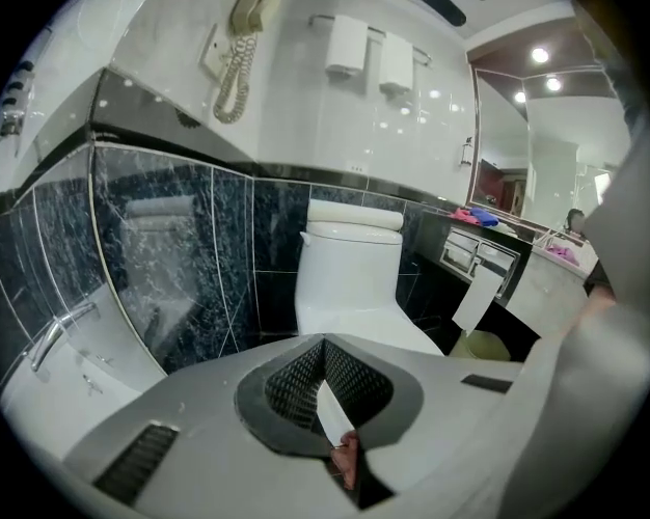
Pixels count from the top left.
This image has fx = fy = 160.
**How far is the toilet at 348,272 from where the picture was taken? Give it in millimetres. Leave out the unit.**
533

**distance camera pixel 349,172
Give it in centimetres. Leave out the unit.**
58.8

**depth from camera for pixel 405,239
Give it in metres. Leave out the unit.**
0.767

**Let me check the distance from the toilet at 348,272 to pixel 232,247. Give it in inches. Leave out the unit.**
14.6

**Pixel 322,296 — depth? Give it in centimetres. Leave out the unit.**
55.7

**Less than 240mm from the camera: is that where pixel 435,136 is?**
no

